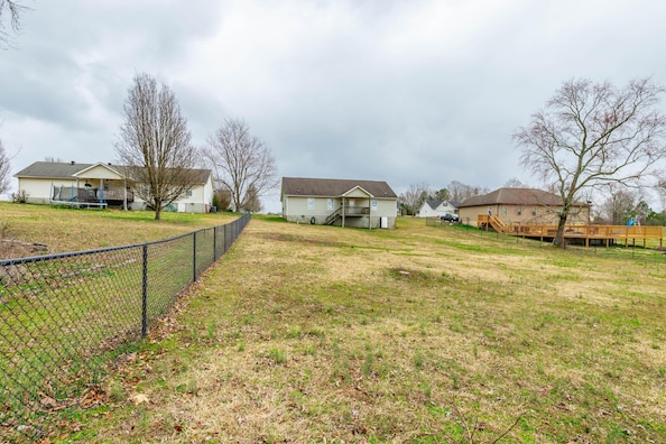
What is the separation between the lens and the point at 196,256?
25.6ft

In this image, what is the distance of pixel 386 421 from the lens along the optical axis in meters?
2.86

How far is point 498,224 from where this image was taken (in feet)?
120

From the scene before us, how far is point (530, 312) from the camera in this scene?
684 centimetres

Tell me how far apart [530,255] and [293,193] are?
24103 millimetres

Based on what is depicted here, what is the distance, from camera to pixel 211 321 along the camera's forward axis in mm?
5206

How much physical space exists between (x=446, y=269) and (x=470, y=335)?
6.83 metres

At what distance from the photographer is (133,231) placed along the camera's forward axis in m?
13.1

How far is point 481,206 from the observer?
44399 millimetres

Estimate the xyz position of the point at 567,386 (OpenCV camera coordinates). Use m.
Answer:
(2.81, 1.97, 3.72)

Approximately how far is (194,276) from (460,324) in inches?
228

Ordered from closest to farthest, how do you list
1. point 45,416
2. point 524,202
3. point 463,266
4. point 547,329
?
point 45,416 → point 547,329 → point 463,266 → point 524,202

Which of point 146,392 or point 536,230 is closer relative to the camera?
point 146,392

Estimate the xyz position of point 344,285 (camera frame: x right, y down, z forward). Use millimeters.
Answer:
(315, 1693, 8341)

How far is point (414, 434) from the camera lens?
270 centimetres

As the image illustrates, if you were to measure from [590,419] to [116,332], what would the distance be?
18.5 ft

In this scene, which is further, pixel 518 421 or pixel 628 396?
pixel 628 396

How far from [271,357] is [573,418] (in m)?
3.33

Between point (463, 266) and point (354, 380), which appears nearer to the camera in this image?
point (354, 380)

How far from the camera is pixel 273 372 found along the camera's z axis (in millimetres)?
3673

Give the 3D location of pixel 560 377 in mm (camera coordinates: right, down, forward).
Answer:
(2870, 1967, 3934)

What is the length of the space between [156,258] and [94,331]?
2.21 metres

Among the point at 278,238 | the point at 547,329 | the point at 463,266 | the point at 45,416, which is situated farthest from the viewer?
the point at 278,238
